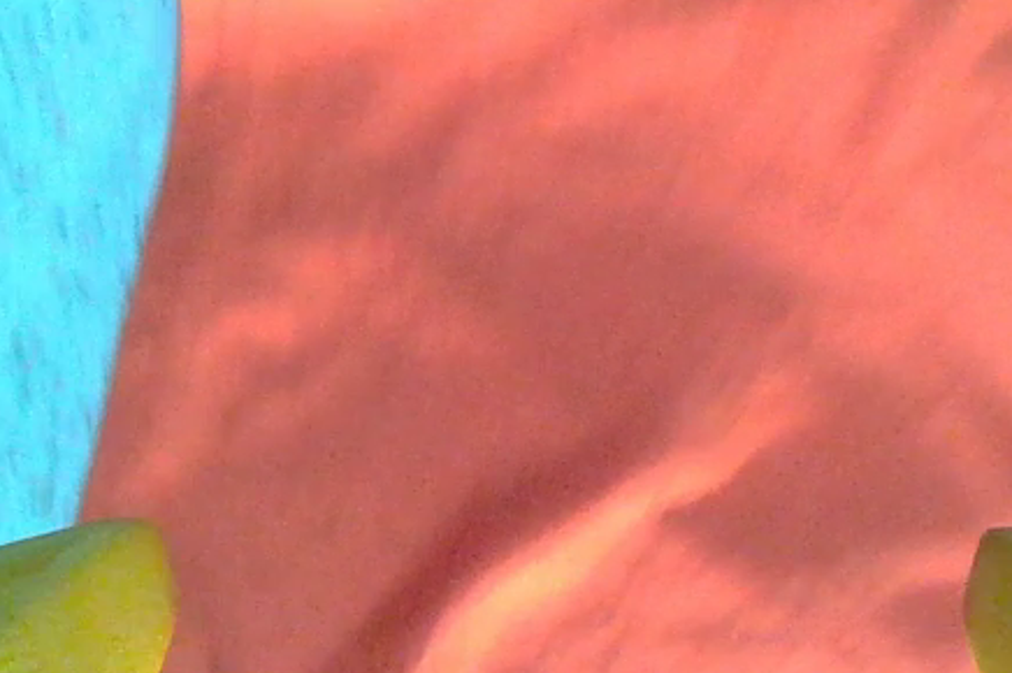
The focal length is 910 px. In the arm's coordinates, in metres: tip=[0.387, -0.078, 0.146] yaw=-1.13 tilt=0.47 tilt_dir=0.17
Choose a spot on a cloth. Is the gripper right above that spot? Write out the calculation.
Cloth: pixel (716, 198)
Going straight down, the gripper lands at: (500, 377)
Gap right in the picture ≈ 0.052 m
Gap up in the picture ≈ 0.042 m
Picture right, in the arm's axes = (cos(yaw), sin(yaw)) = (cos(-1.13), sin(-1.13)) = (0.427, -0.904)
Picture up, in the arm's axes = (-sin(yaw), cos(yaw)) = (0.904, 0.427)
Move = gap right × picture right + gap up × picture up = 0.052 × (0.427, -0.904) + 0.042 × (0.904, 0.427) = (0.060, -0.029) m
New position = tip + move = (0.387, -0.078) + (0.060, -0.029) = (0.447, -0.107) m
Distance to move = √(0.060² + (-0.029)²) = 0.067 m
Lined up (within 0.02 m)? 0.067 ≥ 0.02, so no
